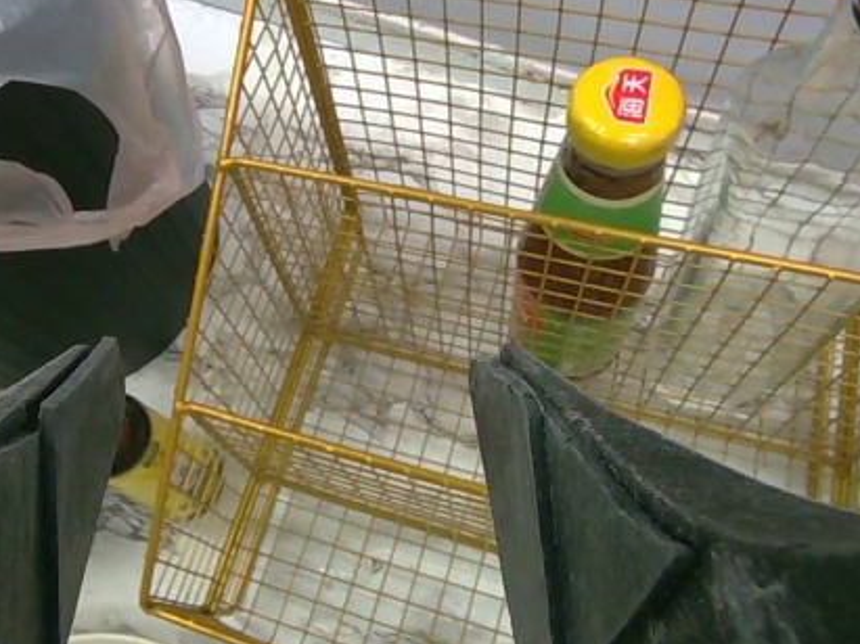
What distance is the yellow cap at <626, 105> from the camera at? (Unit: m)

0.234 m.

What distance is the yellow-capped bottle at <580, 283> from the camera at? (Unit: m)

0.293 m.

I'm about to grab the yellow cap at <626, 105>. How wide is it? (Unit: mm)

32 mm.

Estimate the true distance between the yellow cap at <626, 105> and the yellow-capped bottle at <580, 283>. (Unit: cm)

7.9 cm.

